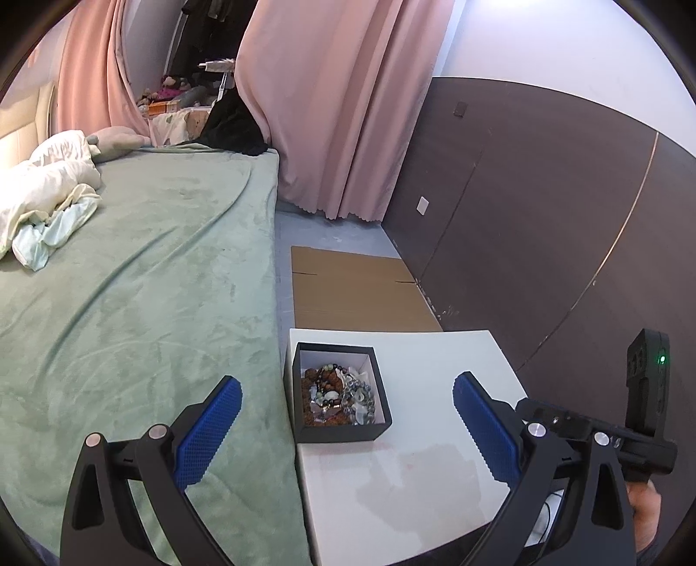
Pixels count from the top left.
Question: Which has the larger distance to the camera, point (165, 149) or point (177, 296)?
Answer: Point (165, 149).

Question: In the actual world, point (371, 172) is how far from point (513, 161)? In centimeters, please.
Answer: 95.4 centimetres.

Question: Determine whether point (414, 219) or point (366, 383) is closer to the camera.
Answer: Point (366, 383).

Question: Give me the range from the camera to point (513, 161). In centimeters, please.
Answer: 81.3 centimetres.

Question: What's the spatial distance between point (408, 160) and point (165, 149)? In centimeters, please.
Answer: 148.6 centimetres.

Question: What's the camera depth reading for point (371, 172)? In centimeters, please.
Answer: 158.0 centimetres.

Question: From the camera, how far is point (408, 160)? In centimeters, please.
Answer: 158.0 centimetres.

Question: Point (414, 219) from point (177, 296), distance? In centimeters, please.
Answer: 140.2 centimetres.

